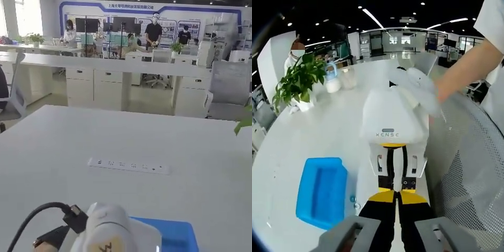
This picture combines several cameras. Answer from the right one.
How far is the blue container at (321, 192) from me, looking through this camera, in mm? 232 millimeters.
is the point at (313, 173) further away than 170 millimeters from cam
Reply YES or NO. YES.
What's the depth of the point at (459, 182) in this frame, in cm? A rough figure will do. 15 centimeters.
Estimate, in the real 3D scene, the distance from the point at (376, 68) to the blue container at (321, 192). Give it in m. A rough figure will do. 1.08 meters.
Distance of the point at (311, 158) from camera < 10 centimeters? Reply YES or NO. NO.
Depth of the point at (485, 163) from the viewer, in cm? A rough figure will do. 12 centimeters.
